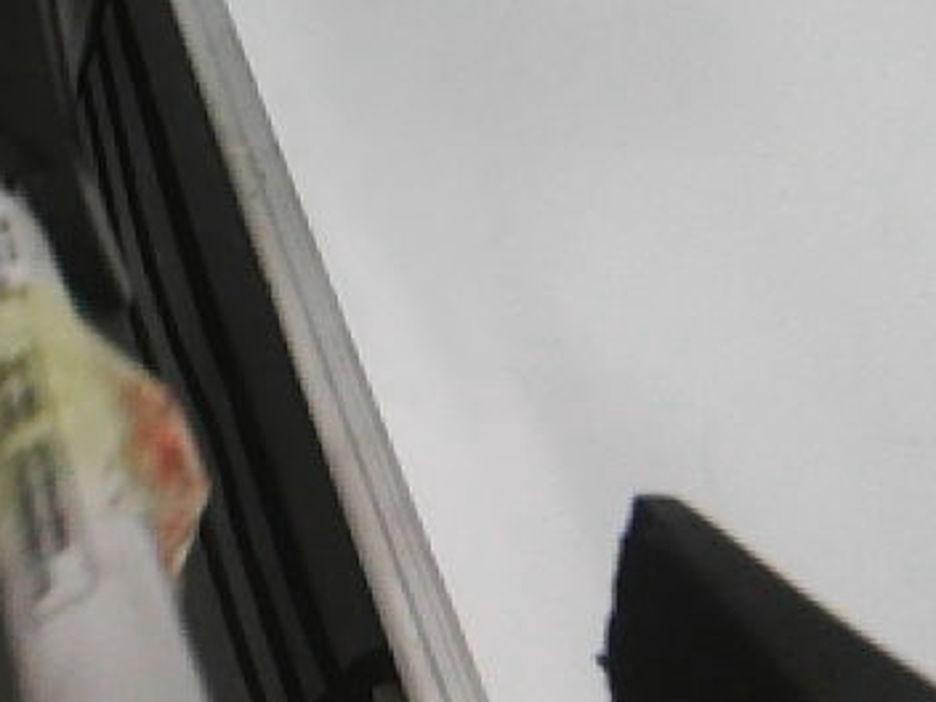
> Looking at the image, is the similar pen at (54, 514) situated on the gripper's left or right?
Left, judging by the image.
